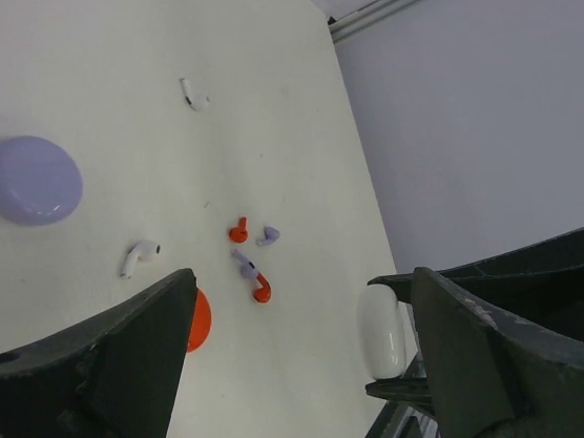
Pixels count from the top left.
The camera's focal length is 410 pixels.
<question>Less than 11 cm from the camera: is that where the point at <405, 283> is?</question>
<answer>No</answer>
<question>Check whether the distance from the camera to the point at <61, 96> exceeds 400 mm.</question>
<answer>No</answer>
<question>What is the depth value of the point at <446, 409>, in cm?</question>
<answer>~10.7 cm</answer>
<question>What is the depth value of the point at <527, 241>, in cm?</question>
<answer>~73.3 cm</answer>
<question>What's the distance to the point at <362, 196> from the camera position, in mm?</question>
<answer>~739 mm</answer>
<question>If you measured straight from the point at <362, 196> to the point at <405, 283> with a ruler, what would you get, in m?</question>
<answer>~0.532 m</answer>
